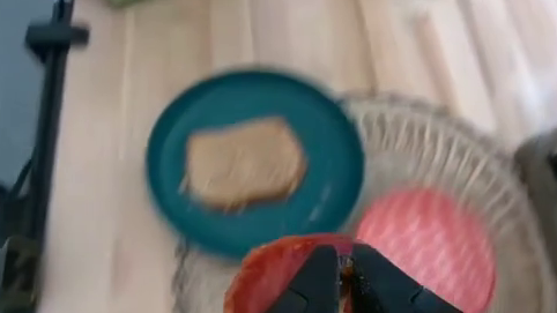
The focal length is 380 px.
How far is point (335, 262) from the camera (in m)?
0.090
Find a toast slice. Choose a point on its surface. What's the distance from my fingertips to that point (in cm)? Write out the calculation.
Where the fingertips would meet: at (348, 254), depth: about 10.9 cm
Toast slice: at (247, 164), depth: about 35.4 cm
Ahead = object depth - fingertip depth = 35.4 - 10.9 = 24.5 cm
Right of the fingertips: about -7.1 cm
Down from the fingertips: about -4.3 cm
Distance = sqrt(ahead^2 + right^2 + down^2) = sqrt(24.5^2 + (-7.1)^2 + (-4.3)^2) = 25.9 cm
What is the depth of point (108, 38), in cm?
40.8
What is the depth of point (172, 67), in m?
0.404
